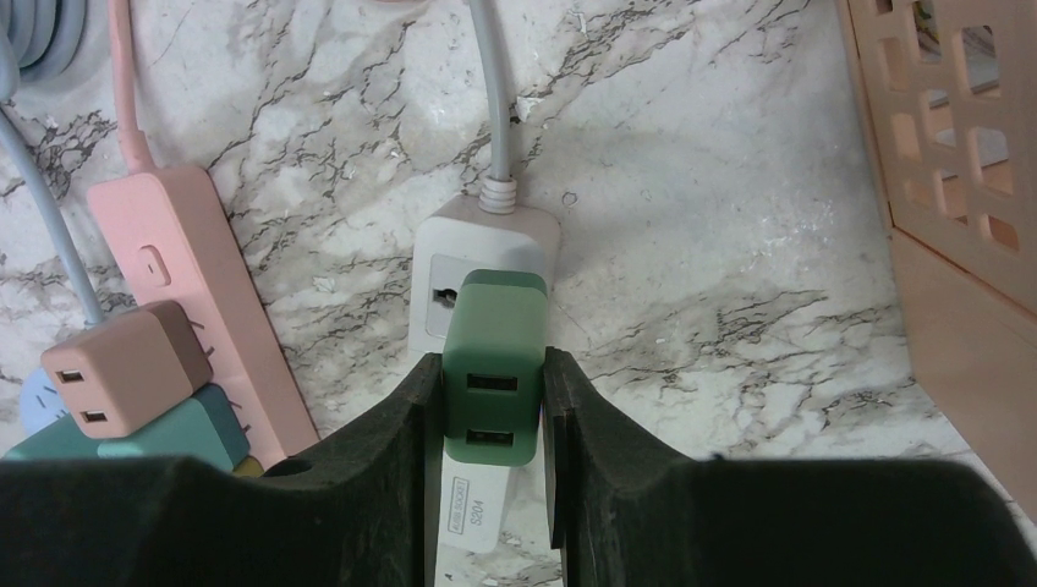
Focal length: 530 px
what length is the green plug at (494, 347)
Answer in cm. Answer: 5.5 cm
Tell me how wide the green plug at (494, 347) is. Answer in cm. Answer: 2.4 cm
